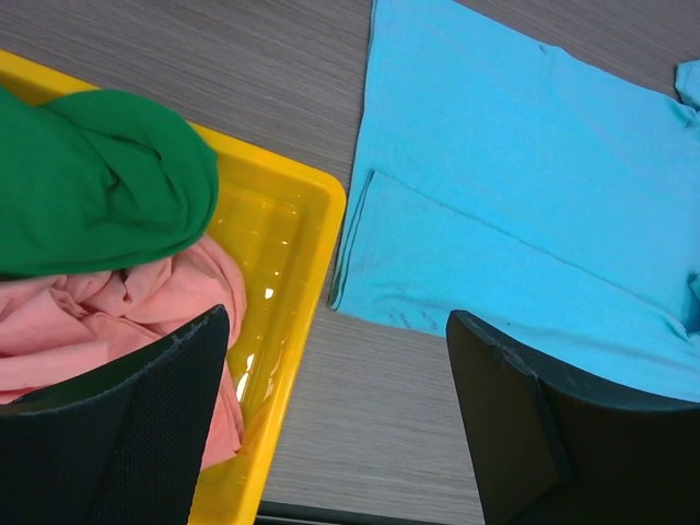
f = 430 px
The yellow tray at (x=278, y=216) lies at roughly 0.341m from the camera.
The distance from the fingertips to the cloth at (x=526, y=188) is 0.328m.
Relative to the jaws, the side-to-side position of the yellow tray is 0.053m left.
